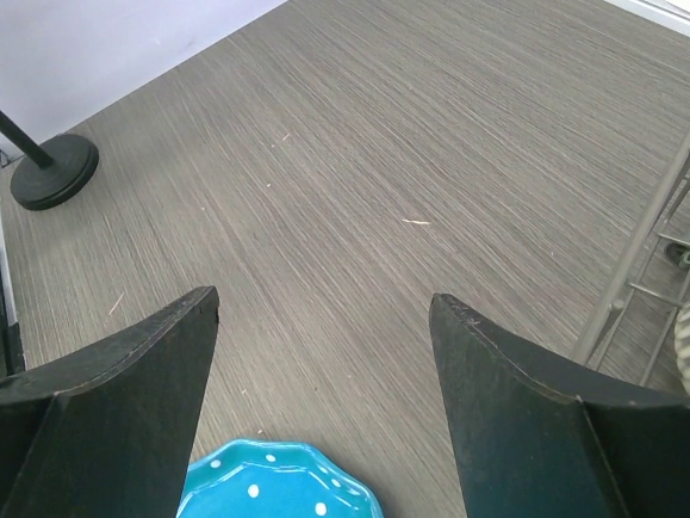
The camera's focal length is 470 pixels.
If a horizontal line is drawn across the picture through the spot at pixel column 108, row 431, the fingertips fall above it.
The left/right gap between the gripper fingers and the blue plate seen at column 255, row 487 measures 4.8 cm to the left.
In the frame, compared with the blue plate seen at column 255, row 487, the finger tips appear higher.
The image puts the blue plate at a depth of 31.6 cm.
